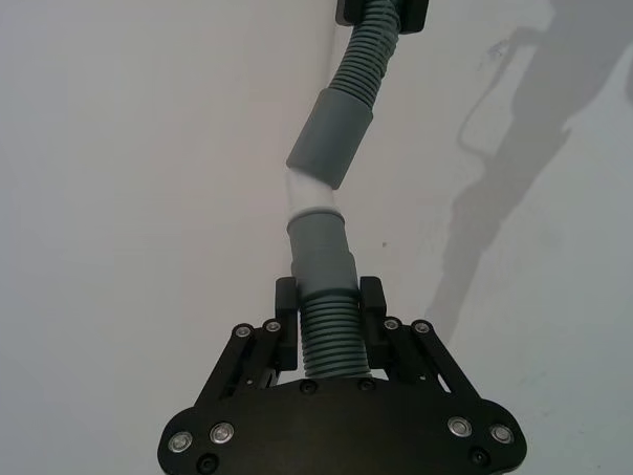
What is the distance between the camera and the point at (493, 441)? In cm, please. around 9.4 cm
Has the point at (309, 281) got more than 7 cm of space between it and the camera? yes
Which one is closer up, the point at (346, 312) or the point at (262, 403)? the point at (262, 403)
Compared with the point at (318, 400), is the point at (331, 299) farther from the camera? yes
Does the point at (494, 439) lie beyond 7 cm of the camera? yes
